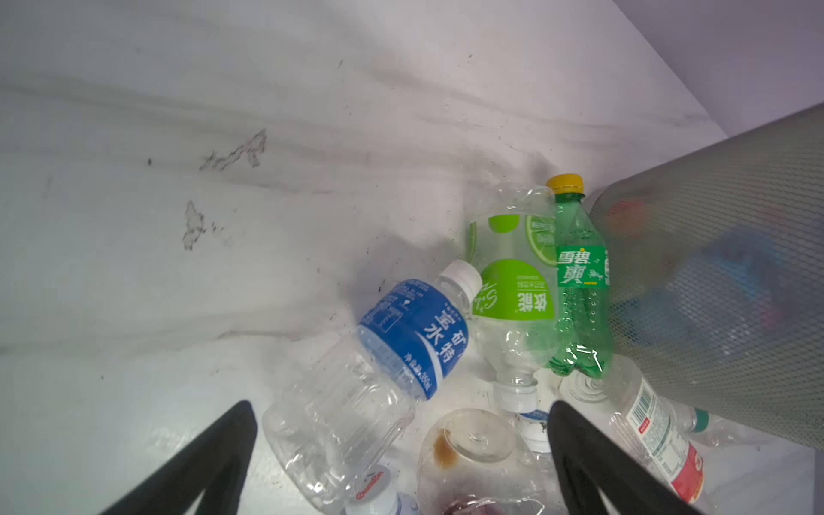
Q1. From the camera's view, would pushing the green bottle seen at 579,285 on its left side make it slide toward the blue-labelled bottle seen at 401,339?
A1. no

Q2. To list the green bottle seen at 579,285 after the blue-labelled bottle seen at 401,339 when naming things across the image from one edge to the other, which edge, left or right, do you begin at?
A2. left

